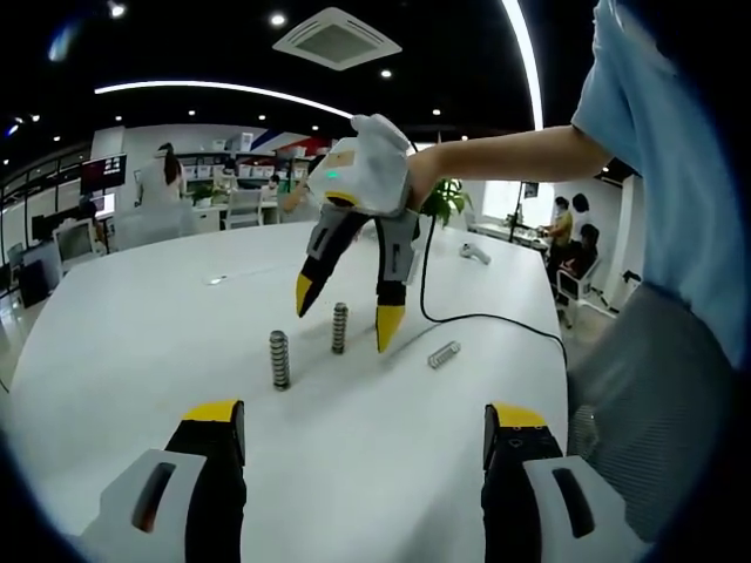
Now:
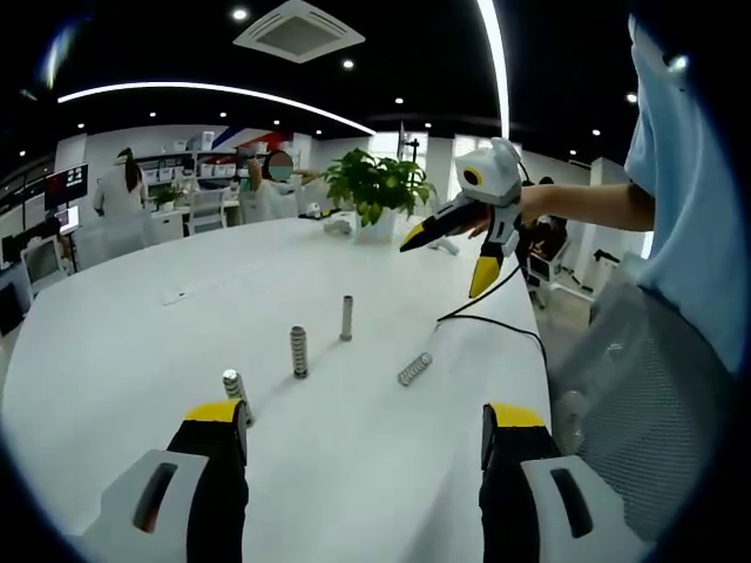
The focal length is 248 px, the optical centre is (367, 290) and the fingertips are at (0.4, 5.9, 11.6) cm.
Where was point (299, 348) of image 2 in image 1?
[340, 324]
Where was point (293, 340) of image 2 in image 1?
[336, 316]
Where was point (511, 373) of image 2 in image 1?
[530, 373]
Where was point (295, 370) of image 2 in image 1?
[332, 345]
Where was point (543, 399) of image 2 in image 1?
[561, 399]
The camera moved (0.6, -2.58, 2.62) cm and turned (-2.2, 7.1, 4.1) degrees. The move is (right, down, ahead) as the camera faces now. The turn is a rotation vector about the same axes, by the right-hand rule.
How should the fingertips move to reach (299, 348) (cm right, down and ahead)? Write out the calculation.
Same point in image 1: (340, 324)
Lens distortion: too large to triangulate
Depth ≈ 22.4 cm
Right of the camera ≈ -6.5 cm
Down from the camera ≈ 5.5 cm
Offset = (right, down, depth) − fingertips = (-6.5, 5.5, 22.4) − (0.4, 5.9, 11.6) = (-6.9, -0.4, 10.8) cm
If I closed now, would that point be between the fingertips? no
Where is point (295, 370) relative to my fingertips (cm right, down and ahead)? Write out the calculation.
Same point in image 1: (332, 345)
Lens distortion: too large to triangulate
Depth ≈ 23.4 cm
Right of the camera ≈ -7.4 cm
Down from the camera ≈ 8.1 cm
Offset = (right, down, depth) − fingertips = (-7.4, 8.1, 23.4) − (0.4, 5.9, 11.6) = (-7.8, 2.2, 11.8) cm
If I closed now, would that point be between the fingertips? no
